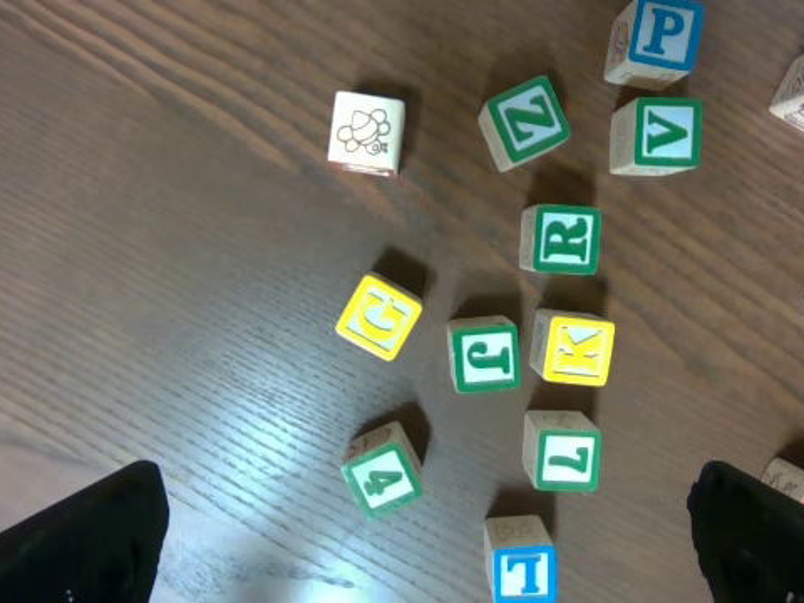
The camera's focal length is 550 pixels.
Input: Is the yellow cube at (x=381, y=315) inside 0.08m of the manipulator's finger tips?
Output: no
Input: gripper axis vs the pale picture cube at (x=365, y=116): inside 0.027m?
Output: no
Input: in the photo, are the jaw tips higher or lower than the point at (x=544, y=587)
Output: higher
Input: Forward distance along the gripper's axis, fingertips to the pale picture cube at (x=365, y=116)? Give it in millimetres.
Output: 177mm
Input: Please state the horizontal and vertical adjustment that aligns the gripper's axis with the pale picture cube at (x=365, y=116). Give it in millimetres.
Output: left: 25mm, up: 41mm
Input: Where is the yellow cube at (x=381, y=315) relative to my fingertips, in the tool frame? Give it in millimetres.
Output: left: 19mm, down: 41mm, forward: 147mm
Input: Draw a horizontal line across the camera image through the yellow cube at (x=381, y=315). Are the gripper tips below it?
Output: yes
